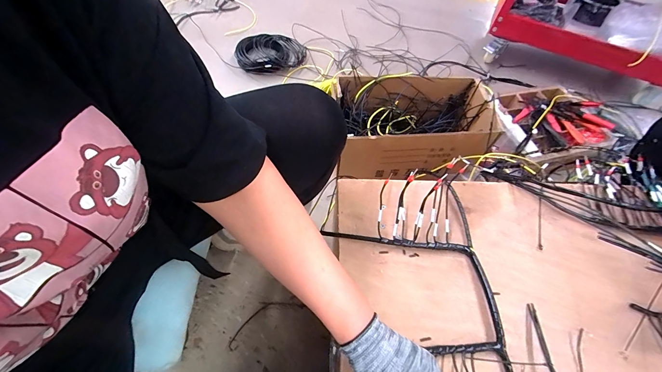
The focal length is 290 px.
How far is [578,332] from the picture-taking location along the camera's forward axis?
1.379ft

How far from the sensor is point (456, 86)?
789mm

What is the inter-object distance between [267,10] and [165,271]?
1.381 m

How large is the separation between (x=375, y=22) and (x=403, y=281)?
1205 mm

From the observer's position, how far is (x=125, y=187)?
0.205 metres

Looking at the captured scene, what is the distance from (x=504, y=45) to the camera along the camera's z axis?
3.757ft

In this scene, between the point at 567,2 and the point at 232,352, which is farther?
the point at 567,2

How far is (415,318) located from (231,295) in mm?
466

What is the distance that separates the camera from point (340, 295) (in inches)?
12.06

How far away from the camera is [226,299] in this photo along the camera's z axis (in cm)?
69.6

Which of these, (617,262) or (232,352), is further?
(232,352)

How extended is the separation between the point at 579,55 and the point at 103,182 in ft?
4.754

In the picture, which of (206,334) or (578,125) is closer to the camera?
(206,334)

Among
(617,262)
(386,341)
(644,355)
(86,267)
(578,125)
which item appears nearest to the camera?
(86,267)

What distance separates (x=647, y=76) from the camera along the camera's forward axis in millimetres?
1026

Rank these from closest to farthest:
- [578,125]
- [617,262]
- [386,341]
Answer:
[386,341] < [617,262] < [578,125]

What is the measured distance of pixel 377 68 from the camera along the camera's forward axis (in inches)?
45.36

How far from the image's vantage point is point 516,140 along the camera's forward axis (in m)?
0.861

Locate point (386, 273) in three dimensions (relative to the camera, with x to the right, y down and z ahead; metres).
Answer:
(0.086, 0.138, 0.453)

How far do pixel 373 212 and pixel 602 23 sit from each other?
1.278 metres

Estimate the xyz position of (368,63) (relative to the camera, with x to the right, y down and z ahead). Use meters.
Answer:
(0.150, -0.492, 1.161)

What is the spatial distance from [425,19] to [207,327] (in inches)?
57.59

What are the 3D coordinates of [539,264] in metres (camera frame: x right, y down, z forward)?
(0.340, 0.128, 0.472)
